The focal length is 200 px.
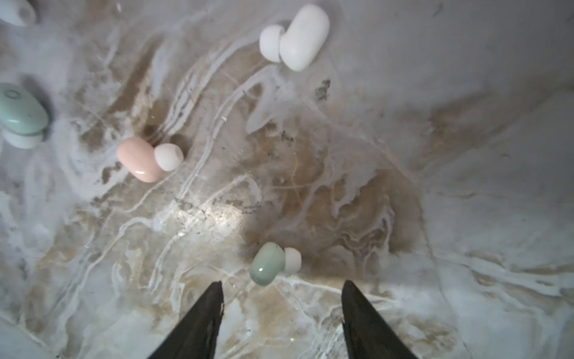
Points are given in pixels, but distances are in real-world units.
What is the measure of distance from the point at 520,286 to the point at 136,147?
0.20m

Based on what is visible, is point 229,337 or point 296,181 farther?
point 229,337

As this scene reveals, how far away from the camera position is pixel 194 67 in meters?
0.09

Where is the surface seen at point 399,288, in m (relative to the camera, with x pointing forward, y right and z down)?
(0.112, 0.065, 0.058)

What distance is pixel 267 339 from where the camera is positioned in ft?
0.42

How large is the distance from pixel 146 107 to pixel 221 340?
0.452 ft

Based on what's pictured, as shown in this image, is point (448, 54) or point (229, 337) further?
point (229, 337)

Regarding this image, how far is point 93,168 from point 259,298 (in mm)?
114

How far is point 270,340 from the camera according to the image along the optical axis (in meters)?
0.13

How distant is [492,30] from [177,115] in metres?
0.14

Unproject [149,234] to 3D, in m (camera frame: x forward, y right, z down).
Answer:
(0.115, -0.076, 0.030)

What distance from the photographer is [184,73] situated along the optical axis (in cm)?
9.3

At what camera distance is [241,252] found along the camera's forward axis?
0.11 meters

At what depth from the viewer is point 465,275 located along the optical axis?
10.7cm

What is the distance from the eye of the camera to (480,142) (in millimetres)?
91

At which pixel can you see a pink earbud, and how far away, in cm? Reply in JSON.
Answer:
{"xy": [140, 159], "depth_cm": 9.1}

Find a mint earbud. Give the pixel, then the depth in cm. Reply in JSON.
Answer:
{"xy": [267, 264], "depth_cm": 10.1}

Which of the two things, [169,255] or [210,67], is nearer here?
[210,67]

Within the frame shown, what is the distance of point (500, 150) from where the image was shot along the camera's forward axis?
0.297ft
